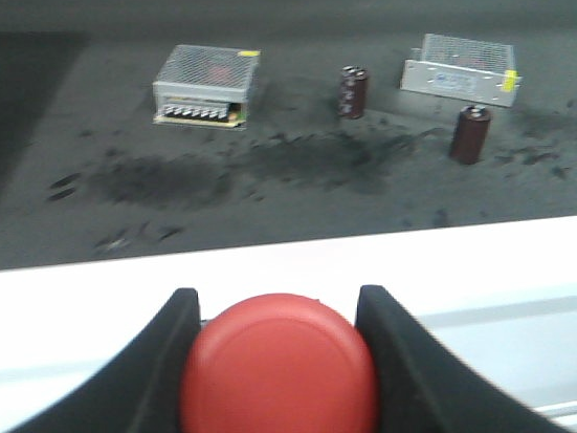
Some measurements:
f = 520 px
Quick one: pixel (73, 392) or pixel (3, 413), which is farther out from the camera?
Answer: Pixel (3, 413) is further away.
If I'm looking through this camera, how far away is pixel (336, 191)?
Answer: Somewhere near 47.2 centimeters.
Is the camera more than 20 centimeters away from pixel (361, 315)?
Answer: No
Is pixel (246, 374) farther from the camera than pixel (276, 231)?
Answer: No
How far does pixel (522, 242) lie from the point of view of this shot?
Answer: Around 39.8 centimeters.
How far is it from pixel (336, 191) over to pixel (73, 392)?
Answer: About 40.5 centimeters apart.
